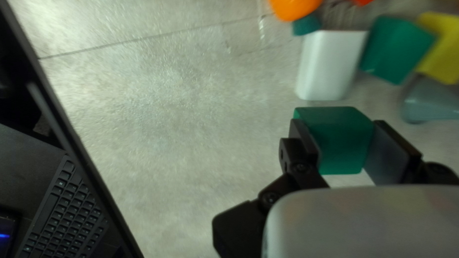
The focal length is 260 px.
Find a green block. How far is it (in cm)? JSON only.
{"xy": [334, 136], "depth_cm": 14.9}
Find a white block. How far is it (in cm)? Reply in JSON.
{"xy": [330, 64], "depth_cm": 19.0}
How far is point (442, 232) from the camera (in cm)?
6.7
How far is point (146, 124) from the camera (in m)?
0.227
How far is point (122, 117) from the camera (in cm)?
22.1
